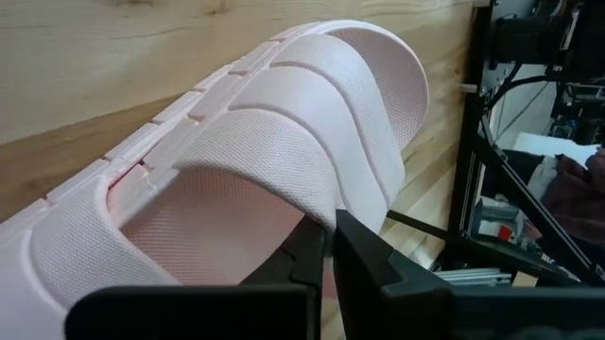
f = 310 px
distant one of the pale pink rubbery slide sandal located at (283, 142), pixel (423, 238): Pixel (423, 238).
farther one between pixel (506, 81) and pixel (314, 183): Pixel (506, 81).
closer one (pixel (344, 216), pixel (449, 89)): Pixel (344, 216).
